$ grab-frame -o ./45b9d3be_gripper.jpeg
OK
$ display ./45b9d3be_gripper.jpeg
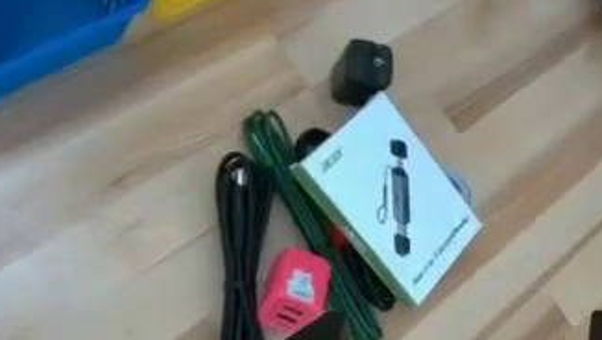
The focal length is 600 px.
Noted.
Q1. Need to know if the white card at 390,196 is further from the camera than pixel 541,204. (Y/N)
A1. N.

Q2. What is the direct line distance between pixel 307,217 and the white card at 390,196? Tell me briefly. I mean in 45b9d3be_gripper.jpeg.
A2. Pixel 307,217 and the white card at 390,196 are 2.2 in apart.

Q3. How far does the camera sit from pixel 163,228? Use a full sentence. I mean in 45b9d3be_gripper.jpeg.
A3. Seen from the camera, pixel 163,228 lies at a depth of 15.4 in.

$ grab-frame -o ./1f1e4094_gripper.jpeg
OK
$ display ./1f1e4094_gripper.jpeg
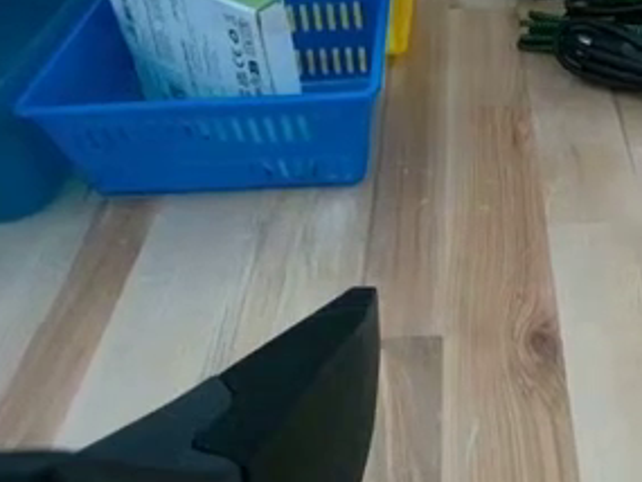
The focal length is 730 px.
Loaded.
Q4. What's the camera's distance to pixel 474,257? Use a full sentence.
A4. From where the picture was taken, pixel 474,257 is about 11.9 in away.

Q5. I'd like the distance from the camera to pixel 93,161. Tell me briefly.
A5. Looking through the camera, pixel 93,161 is about 13.6 in away.

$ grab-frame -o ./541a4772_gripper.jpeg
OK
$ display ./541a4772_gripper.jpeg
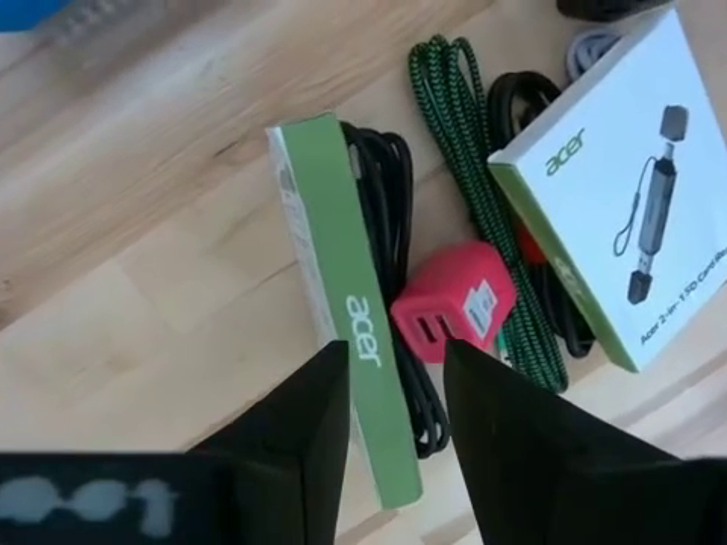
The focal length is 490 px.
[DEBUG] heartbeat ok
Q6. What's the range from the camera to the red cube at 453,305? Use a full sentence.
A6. The red cube at 453,305 has a depth from the camera of 7.1 in.

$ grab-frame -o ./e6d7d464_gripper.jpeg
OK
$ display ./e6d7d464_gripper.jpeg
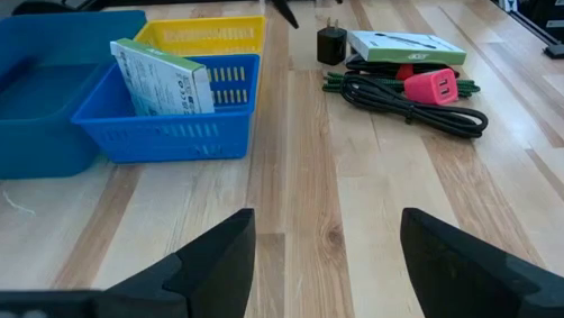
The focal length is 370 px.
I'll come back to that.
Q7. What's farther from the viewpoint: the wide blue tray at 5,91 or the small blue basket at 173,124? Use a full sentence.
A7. For the wide blue tray at 5,91 versus the small blue basket at 173,124, the deeper object is the wide blue tray.

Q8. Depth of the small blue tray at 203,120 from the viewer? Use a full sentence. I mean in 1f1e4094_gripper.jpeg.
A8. Looking through the camera, the small blue tray at 203,120 is about 12.5 in away.

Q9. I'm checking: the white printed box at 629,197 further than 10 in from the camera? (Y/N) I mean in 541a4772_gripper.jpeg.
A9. N.

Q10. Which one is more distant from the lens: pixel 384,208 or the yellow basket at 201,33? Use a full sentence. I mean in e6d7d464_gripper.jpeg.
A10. Of the two, pixel 384,208 and the yellow basket at 201,33, the farther is the yellow basket at 201,33.

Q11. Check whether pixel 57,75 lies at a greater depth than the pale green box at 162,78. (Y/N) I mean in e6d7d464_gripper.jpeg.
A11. Y.

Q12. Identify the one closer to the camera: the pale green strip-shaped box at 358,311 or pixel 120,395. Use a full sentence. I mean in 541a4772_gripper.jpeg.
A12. Checking the pale green strip-shaped box at 358,311 against pixel 120,395, the one with less depth is the pale green strip-shaped box at 358,311.

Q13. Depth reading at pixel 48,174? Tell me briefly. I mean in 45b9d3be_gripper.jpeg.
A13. The distance from the camera to pixel 48,174 is 15.1 in.

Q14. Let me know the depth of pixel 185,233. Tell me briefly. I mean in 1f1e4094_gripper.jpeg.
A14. The camera sees pixel 185,233 at a depth of 13.5 in.

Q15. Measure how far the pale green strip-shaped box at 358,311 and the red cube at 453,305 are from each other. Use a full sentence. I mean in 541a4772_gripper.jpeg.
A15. The Euclidean distance from the pale green strip-shaped box at 358,311 to the red cube at 453,305 measures 2.3 in.

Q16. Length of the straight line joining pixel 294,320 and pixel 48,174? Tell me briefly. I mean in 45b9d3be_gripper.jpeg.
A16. Straight-line distance, pixel 294,320 to pixel 48,174: 6.5 in.

